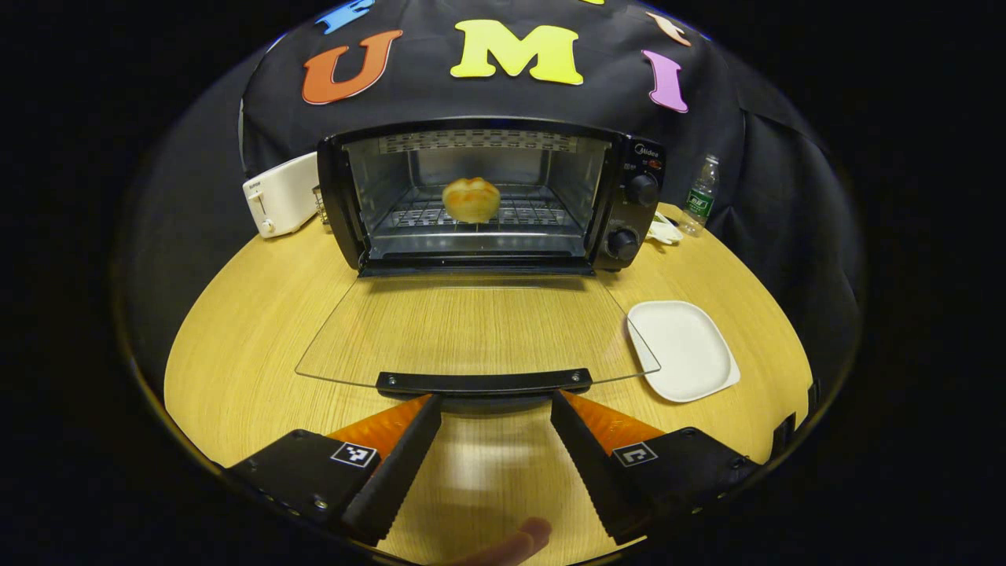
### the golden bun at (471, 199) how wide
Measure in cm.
6.7 centimetres

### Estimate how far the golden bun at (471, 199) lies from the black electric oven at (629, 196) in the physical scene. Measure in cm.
16.9 centimetres

